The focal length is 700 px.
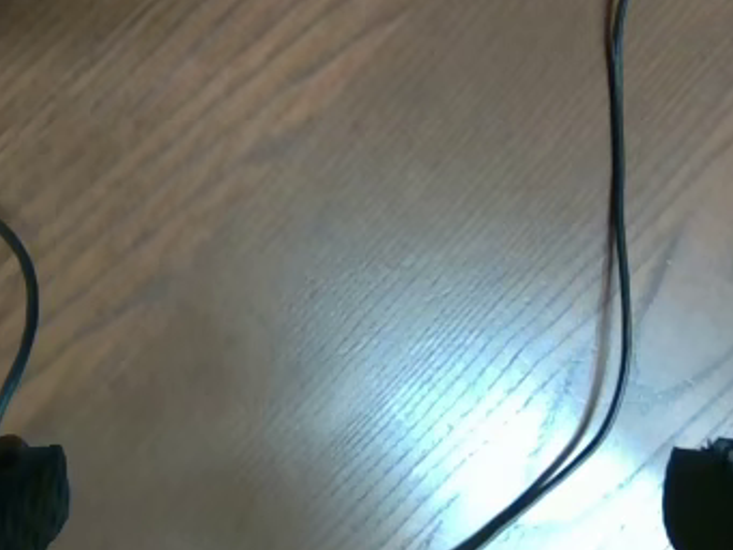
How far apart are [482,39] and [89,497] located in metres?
0.290

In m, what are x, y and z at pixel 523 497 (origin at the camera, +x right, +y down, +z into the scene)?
(0.082, 0.115, 0.370)

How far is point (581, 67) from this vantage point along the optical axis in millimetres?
349

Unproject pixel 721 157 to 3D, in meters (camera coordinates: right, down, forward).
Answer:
(0.189, -0.063, 0.367)

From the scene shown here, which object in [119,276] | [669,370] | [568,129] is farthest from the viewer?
[669,370]

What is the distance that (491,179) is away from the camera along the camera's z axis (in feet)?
1.142

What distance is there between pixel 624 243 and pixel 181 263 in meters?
0.224

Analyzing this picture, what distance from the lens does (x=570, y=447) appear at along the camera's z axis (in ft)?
1.218

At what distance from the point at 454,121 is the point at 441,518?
0.661 ft

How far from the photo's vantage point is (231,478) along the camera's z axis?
13.52 inches

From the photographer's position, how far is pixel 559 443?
1.214 feet

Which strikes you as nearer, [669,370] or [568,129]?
[568,129]

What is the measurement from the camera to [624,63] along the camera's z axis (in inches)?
13.90

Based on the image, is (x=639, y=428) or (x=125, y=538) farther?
(x=639, y=428)

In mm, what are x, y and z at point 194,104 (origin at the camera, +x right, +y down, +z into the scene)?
(-80, -80, 321)

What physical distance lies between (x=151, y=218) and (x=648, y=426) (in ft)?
0.911

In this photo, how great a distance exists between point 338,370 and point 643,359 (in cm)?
16.3

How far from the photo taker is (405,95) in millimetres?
336

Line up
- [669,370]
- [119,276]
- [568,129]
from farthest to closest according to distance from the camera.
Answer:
[669,370], [568,129], [119,276]

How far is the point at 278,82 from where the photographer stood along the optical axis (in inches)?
12.85

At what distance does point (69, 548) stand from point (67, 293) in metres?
0.121

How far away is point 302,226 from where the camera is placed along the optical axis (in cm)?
33.6
